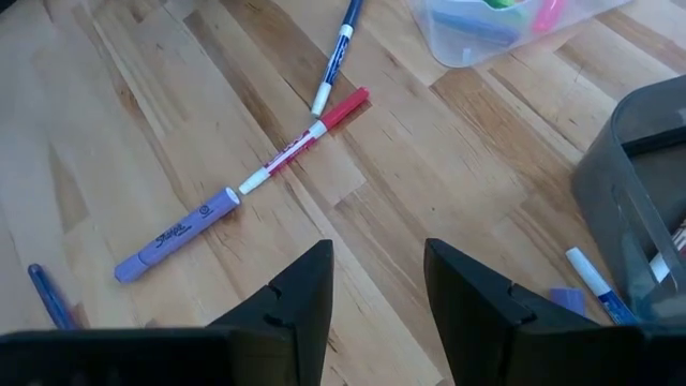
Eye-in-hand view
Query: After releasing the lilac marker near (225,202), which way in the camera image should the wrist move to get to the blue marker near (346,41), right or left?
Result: right
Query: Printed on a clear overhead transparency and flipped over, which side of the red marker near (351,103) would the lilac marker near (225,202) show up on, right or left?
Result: right
